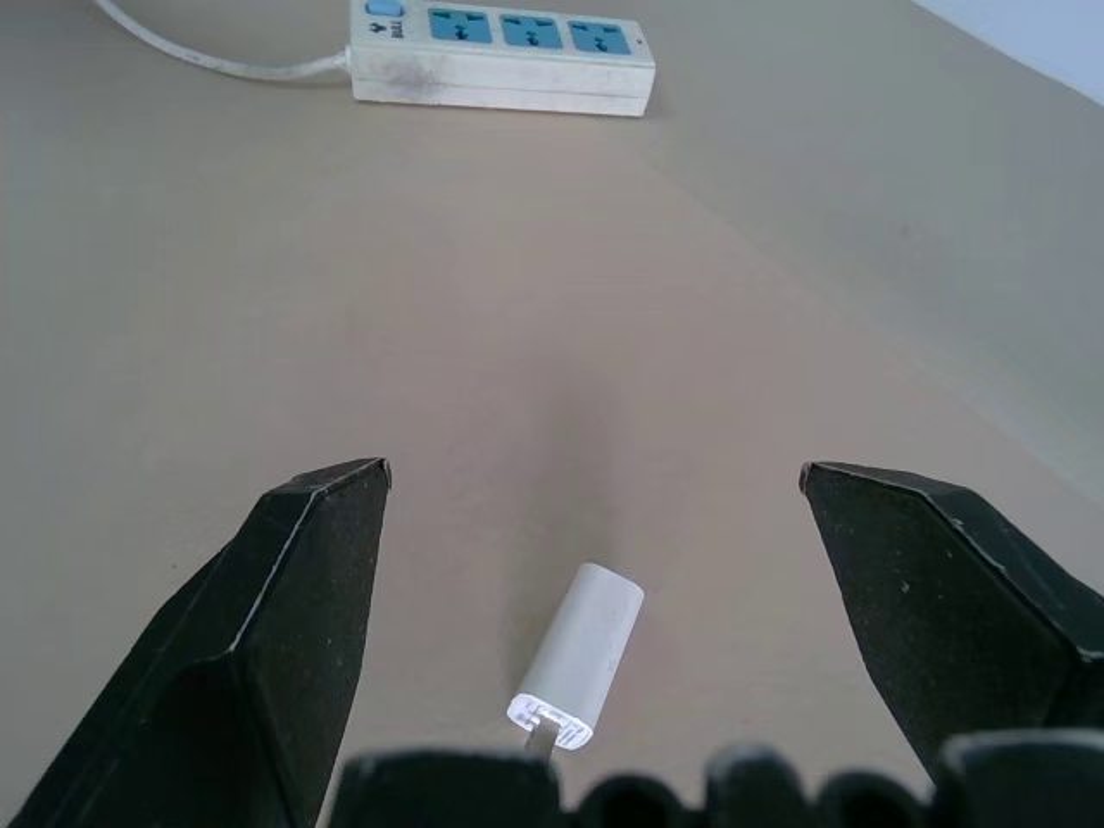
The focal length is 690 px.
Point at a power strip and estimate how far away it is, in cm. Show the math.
Position in the image: (416, 50)
Edge pixels: (348, 48), (655, 65)
Size in pixels = sqrt((655 - 348)**2 + (65 - 48)**2) = 307 px
Real size ~ 17.1 cm
Depth = focal length * real size / size in pixels = 690 * 17.1 / 307 = 38.4 cm
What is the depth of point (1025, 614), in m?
0.06
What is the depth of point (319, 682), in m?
0.07
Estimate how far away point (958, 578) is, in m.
0.07
